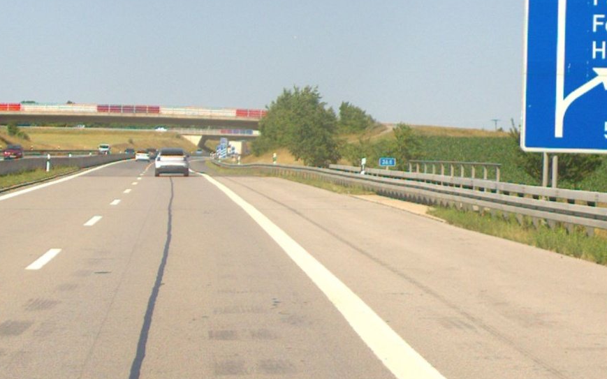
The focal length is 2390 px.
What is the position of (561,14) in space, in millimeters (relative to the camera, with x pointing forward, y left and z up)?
(50036, -5376, 3626)

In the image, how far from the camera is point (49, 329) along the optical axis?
20351 millimetres

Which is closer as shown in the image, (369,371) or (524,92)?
(369,371)

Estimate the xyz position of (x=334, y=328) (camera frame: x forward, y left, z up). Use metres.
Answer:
(20.76, -0.27, -1.19)

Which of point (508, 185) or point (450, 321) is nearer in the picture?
point (450, 321)

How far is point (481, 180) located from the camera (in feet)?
181

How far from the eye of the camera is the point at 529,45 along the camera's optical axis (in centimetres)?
4989

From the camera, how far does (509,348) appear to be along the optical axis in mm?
19001

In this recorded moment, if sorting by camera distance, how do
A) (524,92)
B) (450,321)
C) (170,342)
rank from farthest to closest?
(524,92) > (450,321) > (170,342)

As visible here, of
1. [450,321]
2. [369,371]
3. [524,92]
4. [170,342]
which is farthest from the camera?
[524,92]

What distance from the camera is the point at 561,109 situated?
50.1 m

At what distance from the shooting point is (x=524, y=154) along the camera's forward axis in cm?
5003

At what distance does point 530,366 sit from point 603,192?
854 inches

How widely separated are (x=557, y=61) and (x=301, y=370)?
33.8 meters

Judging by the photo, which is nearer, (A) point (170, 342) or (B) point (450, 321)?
(A) point (170, 342)

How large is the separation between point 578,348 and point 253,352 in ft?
8.52

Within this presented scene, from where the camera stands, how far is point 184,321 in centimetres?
2155

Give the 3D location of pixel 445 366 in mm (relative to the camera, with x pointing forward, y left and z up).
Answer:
(17209, -1016, -1256)

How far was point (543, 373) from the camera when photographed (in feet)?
54.8

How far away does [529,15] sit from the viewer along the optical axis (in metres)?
50.0

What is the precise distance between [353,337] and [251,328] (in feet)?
4.08

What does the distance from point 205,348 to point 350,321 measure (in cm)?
318

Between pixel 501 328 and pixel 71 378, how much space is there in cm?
557
